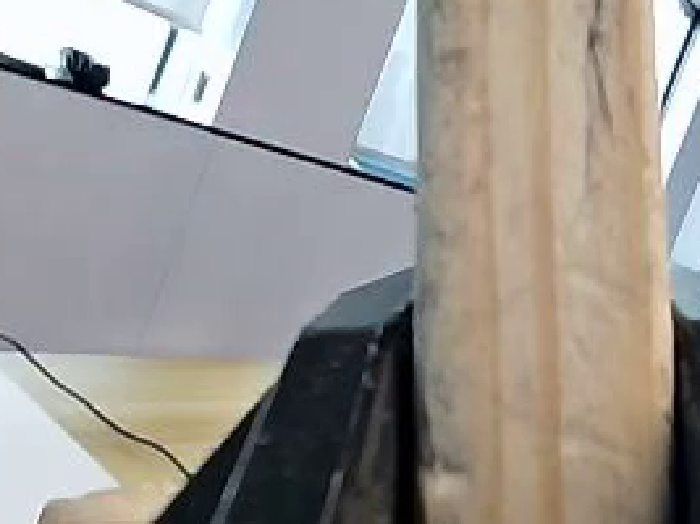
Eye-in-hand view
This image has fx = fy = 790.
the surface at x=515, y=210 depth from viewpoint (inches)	2.6
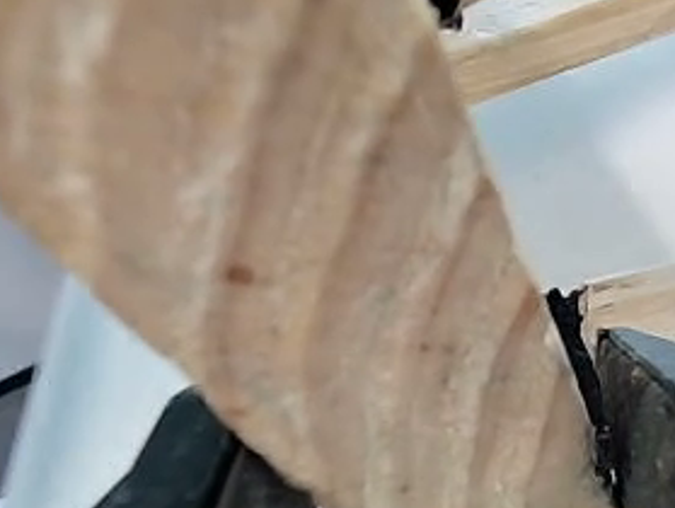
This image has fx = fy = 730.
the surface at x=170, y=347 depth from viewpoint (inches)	2.4
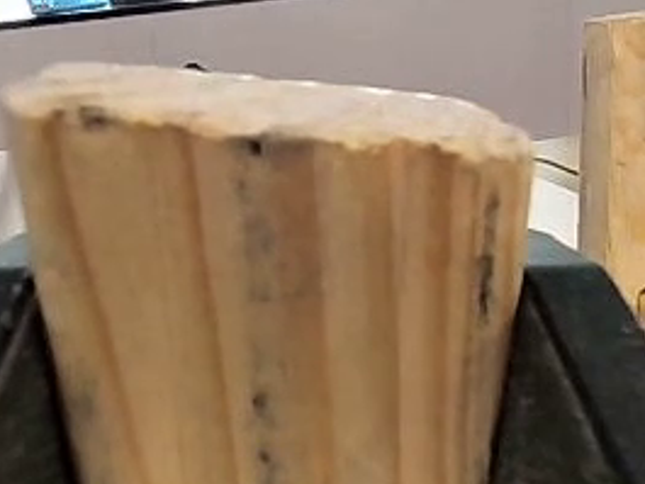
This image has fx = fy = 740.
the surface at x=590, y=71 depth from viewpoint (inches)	10.0
